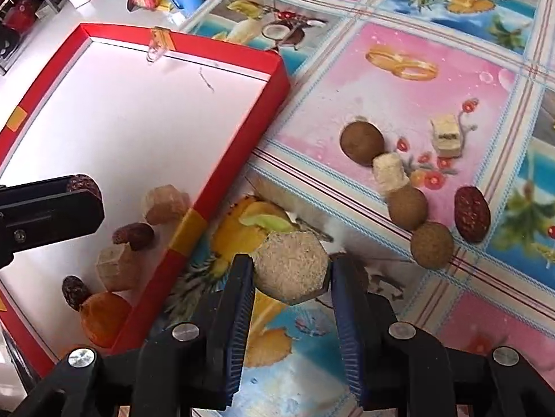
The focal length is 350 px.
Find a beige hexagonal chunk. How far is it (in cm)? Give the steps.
Position in the image: (292, 262)
Edges: (288, 232), (292, 304)
Apparent size = √((292 − 288)² + (304 − 232)²) = 72 px
Actual size ≈ 2.4 cm
Depth = focal length × actual size ÷ apparent size = 350 × 2.4 ÷ 72 = 11.7 cm
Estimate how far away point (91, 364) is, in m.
0.062
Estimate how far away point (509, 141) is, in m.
0.181
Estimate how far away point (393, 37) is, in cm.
24.2
